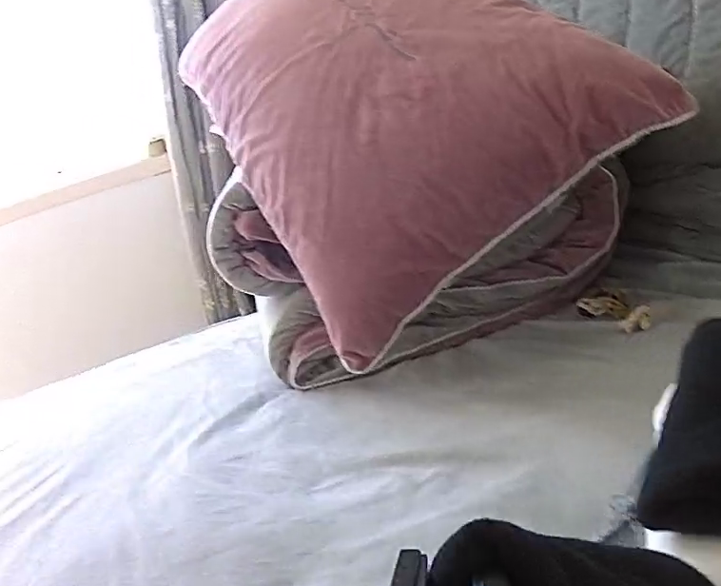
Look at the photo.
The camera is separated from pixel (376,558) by 15in.
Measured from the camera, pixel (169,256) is 93in away.
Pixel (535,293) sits 33in from the camera.
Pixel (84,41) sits 94in from the camera.
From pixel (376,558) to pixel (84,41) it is 99in.
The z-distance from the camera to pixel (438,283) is 26in.
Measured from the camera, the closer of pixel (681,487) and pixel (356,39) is pixel (681,487).
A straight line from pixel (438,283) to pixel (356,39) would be 11in long.
